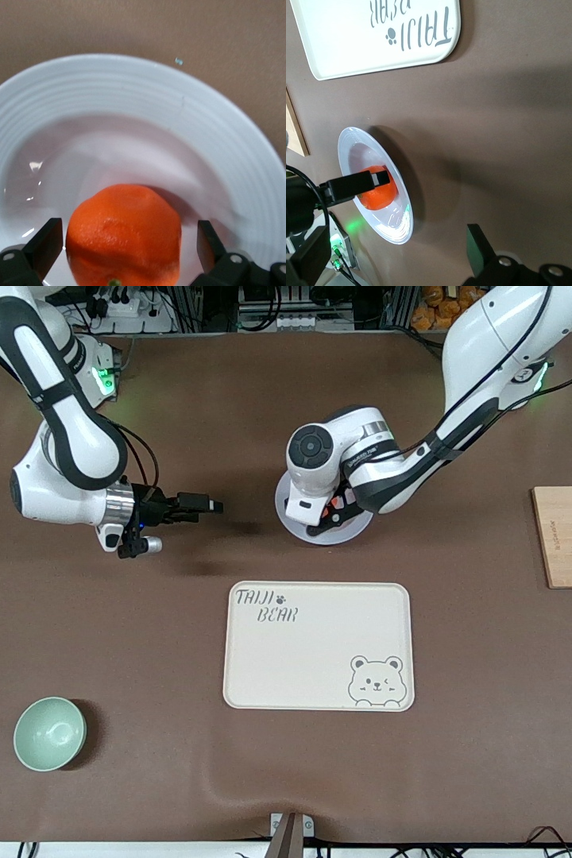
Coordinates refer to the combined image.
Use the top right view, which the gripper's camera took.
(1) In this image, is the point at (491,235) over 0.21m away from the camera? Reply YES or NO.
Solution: YES
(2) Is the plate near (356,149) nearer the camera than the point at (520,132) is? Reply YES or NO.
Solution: NO
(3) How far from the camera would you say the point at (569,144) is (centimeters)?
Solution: Somewhere near 18.5cm.
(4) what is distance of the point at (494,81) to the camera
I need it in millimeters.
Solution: 211mm, roughly.
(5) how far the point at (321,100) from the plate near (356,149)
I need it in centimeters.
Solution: They're about 18.9cm apart.
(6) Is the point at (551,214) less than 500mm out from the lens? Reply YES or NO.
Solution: YES
